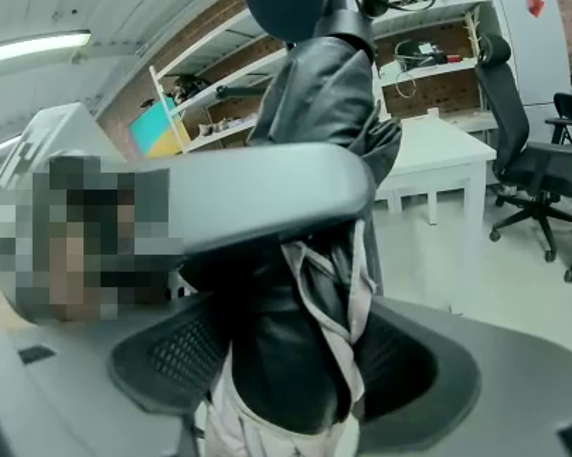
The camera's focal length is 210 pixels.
How far is the point at 332,382 from me, looking through this camera? Reply in plain English. Depth: 77 mm.
Depth of the point at 177,142 from the viewer? Reply in plain English. Somewhere near 2297 mm.
Given the point at 268,116 and the point at 476,309, return the one closer to the camera. Reply in plain English. The point at 268,116 is closer.
How much further from the camera does the point at 442,234 appear to be than the point at 334,292? Reply in plain English. Approximately 1142 mm.
